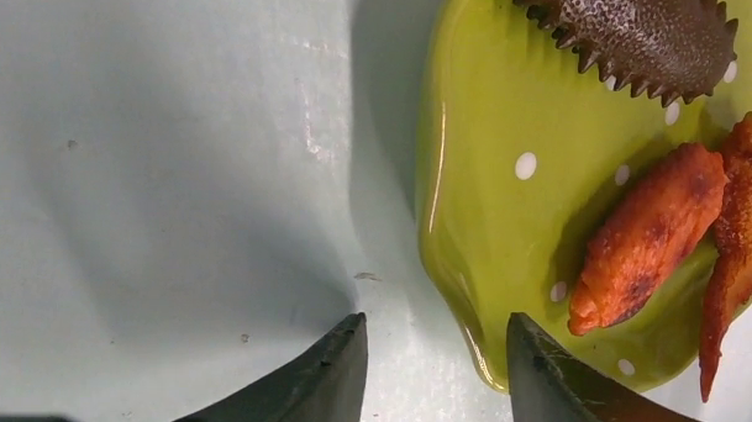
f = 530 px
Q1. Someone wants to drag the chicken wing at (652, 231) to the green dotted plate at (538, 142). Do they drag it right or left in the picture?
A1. left

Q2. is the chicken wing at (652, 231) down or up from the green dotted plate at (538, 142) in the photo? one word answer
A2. down

